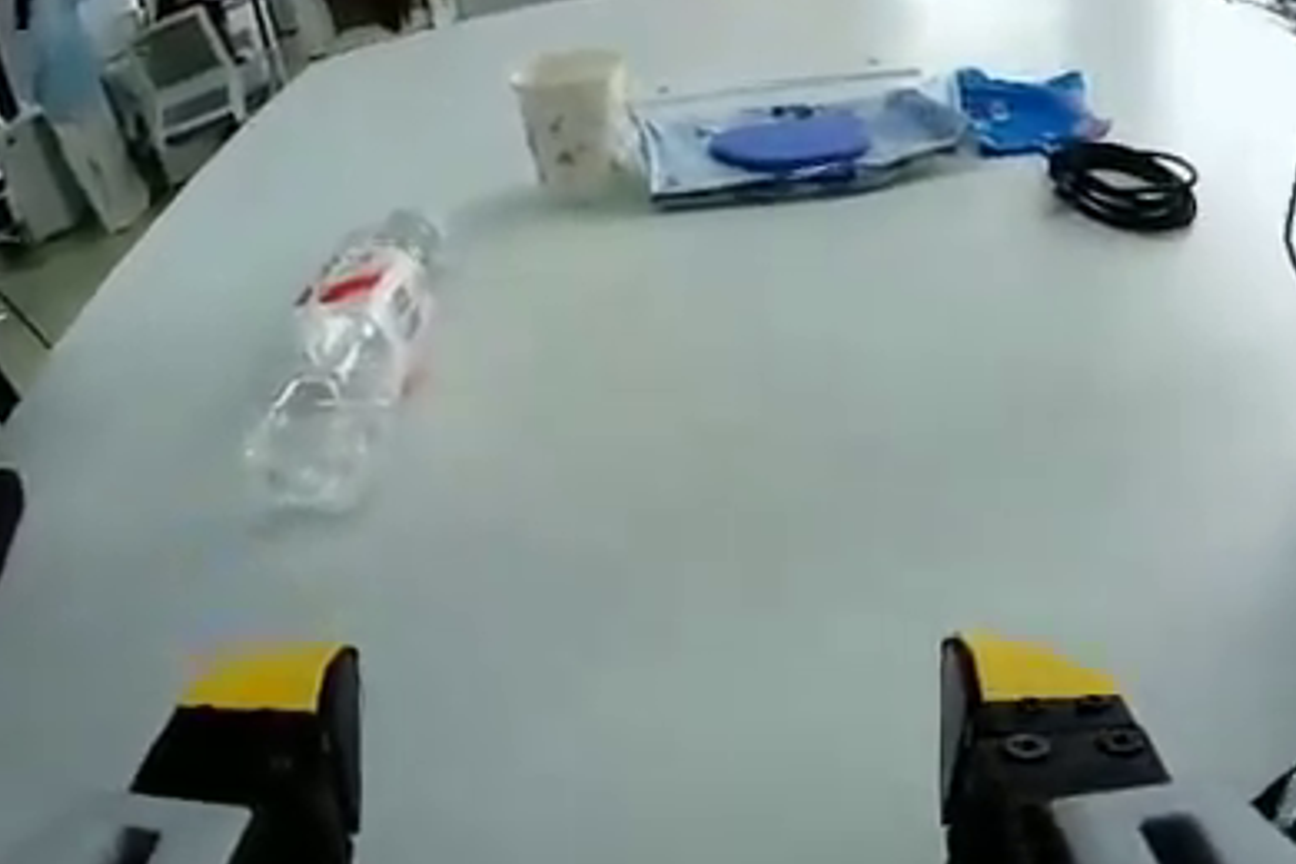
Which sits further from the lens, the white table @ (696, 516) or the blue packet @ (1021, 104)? The blue packet, it's more distant.
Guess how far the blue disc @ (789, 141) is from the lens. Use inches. Depth: 17 in.
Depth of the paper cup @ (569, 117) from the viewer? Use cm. It's roughly 38 cm from the lens.
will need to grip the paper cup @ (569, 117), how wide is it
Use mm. Roughly 64 mm.
